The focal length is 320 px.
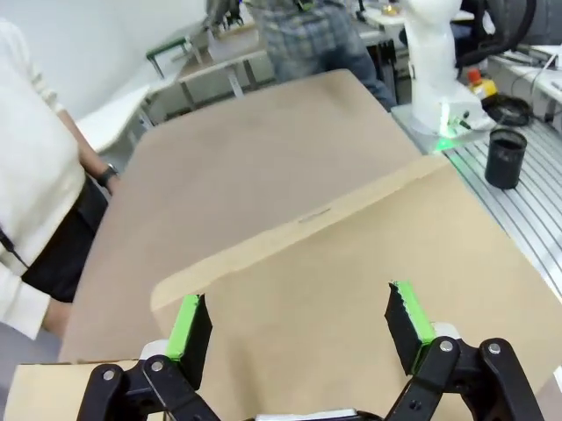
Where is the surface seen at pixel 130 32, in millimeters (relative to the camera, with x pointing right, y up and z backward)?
(-1379, 1682, -2359)

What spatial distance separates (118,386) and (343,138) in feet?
1.72

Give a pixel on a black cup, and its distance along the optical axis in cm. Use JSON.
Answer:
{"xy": [507, 158], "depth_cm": 48.9}

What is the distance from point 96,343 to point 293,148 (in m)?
0.44

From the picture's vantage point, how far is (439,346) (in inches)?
3.40

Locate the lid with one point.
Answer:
(351, 264)

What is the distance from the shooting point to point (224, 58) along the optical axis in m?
1.50

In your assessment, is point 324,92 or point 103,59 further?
point 103,59

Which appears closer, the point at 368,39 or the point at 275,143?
the point at 275,143

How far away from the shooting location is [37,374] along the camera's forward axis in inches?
9.13

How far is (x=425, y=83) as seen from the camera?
634mm

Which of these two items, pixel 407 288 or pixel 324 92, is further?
pixel 324 92

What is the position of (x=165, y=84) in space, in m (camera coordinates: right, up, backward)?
(-0.578, 0.656, -1.439)

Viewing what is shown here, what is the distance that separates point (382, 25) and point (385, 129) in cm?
136.8

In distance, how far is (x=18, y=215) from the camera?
1.425ft

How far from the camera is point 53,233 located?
20.18 inches

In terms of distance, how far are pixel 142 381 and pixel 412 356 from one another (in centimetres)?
9.3

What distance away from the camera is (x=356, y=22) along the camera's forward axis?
5.648 ft

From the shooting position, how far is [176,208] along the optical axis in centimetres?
51.9
